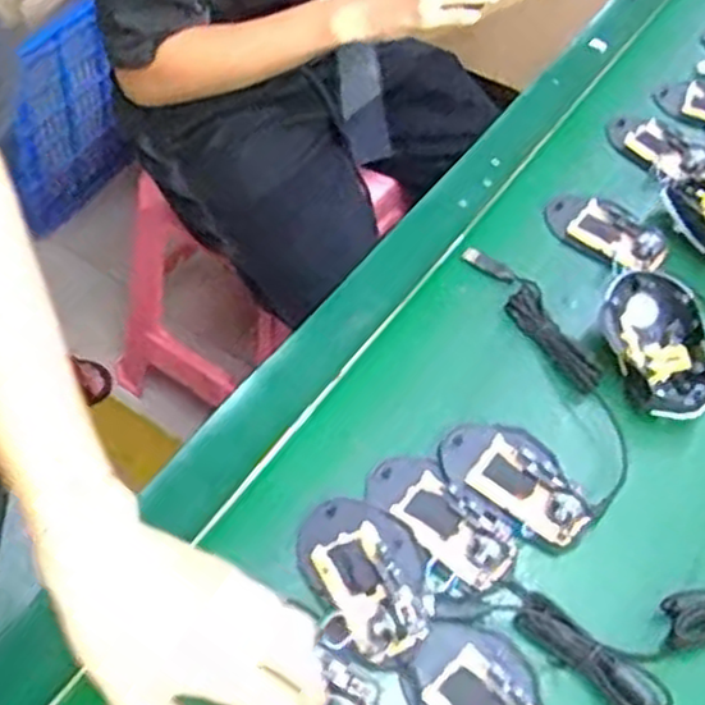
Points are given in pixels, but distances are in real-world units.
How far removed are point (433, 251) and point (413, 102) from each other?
452 millimetres

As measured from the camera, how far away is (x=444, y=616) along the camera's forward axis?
1.843ft

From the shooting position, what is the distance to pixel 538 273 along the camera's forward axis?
74.3cm

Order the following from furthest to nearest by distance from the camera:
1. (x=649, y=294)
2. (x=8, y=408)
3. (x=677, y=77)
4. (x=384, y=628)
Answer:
1. (x=677, y=77)
2. (x=649, y=294)
3. (x=384, y=628)
4. (x=8, y=408)

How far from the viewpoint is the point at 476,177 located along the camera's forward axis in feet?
2.666

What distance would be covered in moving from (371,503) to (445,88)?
0.723 meters

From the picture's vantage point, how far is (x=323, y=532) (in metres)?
0.583

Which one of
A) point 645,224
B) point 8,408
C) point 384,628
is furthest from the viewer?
point 645,224

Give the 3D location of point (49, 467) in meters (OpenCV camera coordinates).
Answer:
(-0.141, 0.053, 0.415)

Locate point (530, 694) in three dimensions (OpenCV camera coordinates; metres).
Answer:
(0.105, 0.201, 0.535)

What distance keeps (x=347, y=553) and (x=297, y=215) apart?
1.576ft

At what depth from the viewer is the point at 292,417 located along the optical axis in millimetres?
646

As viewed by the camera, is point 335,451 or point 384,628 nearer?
point 384,628

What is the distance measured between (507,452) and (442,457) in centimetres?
4.5

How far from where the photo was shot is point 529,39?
118.4cm

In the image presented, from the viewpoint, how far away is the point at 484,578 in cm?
57.6

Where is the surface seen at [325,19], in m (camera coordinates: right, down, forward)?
(-0.028, -0.341, 0.913)

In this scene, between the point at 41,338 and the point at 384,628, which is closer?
the point at 41,338

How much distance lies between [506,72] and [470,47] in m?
0.060

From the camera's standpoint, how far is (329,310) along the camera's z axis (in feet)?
2.252

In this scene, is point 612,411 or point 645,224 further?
point 645,224

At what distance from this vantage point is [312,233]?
0.959 meters

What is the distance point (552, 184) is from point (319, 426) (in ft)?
1.110
